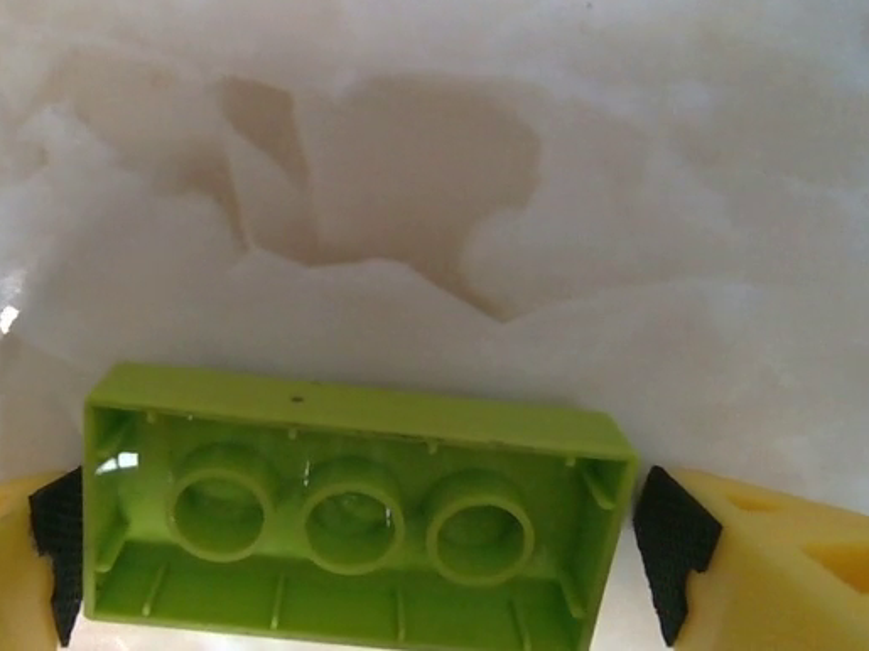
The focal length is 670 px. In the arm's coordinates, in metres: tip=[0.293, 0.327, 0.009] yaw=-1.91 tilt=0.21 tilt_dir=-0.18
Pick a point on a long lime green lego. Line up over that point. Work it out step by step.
Long lime green lego: at (257, 506)
Where the gripper would land: (365, 504)
Offset right in the picture ≈ -0.014 m
Offset up in the picture ≈ 0.004 m
Picture right, in the arm's axes = (cos(yaw), sin(yaw)) = (cos(-1.91), sin(-1.91)) = (-0.333, -0.943)
Picture up, in the arm's axes = (-sin(yaw), cos(yaw)) = (0.943, -0.333)
Move = offset right * picture right + offset up * picture up = -0.014 * (-0.333, -0.943) + 0.004 * (0.943, -0.333) = (0.008, 0.012) m
Target = tip + move = (0.293, 0.327) + (0.008, 0.012) = (0.301, 0.339) m
Distance to move = sqrt(0.008^2 + 0.012^2) = 0.014 m
Lined up before the move (within 0.02 m)? 0.014 < 0.02, so yes
